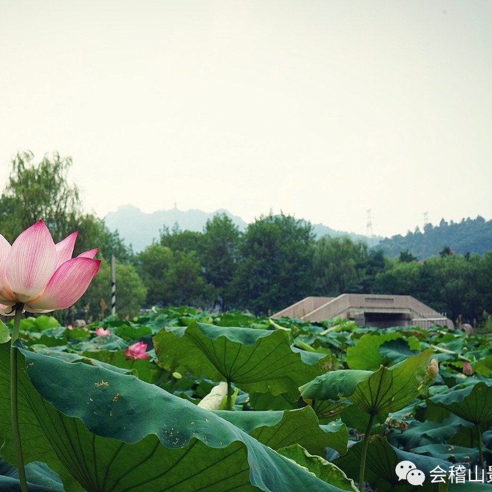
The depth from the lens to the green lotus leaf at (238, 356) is 5.8 feet.
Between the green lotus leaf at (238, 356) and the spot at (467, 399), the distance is 2.1 feet.
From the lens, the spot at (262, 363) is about 5.8 feet away.
